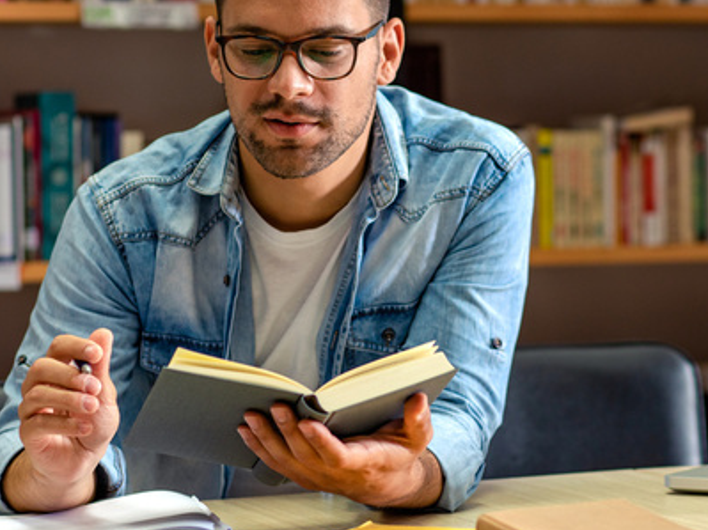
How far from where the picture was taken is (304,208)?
5.65 feet

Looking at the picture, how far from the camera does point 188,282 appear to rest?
1654mm

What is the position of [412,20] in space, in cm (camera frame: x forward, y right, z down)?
(276, 11, -45)

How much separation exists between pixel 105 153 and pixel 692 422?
129 cm

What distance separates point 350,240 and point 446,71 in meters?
1.49

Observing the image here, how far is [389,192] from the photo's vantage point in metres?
1.68

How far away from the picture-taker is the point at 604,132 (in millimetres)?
2915

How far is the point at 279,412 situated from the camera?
1277 millimetres

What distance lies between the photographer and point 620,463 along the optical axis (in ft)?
5.95

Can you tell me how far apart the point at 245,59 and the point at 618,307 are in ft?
6.02

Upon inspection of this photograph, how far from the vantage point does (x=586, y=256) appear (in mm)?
2870

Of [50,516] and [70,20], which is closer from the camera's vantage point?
[50,516]

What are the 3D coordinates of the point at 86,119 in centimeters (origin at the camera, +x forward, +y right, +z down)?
(270, -48, -26)

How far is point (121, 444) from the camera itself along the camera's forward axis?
5.30 feet

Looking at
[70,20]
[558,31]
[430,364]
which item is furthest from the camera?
[558,31]

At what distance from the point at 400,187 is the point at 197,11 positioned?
3.54ft

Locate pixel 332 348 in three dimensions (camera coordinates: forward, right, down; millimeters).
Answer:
(1678, -23, 92)

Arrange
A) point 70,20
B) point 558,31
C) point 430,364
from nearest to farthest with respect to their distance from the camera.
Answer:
point 430,364 < point 70,20 < point 558,31

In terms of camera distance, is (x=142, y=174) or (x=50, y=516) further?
(x=142, y=174)

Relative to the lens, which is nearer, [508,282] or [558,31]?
[508,282]

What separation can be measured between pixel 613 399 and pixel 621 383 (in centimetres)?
2

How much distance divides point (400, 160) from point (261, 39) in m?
0.25

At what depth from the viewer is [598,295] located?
3223 mm
